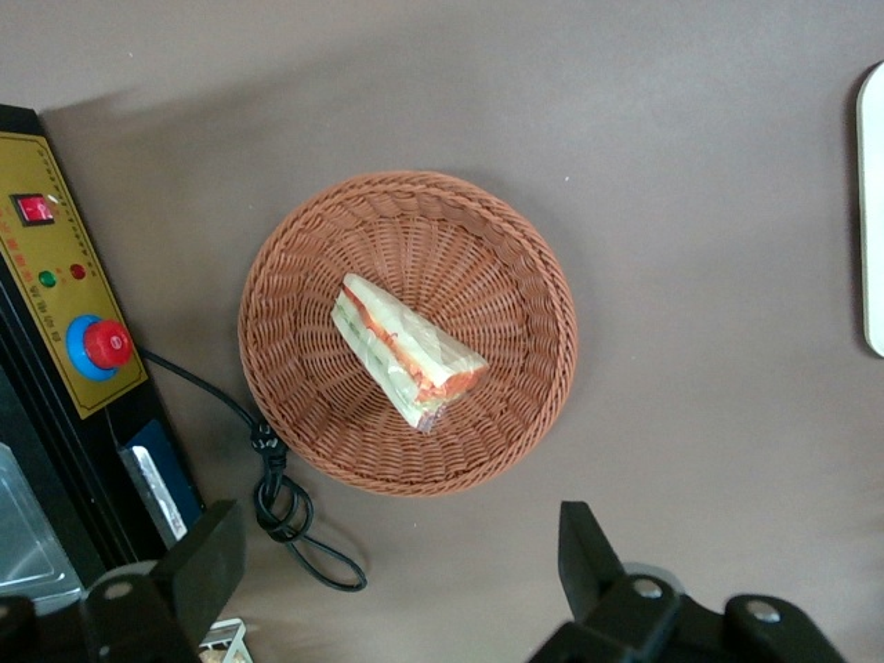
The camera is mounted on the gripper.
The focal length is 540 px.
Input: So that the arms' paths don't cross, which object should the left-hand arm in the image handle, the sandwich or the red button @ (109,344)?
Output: the red button
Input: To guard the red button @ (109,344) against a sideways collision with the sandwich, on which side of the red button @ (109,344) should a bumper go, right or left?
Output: right
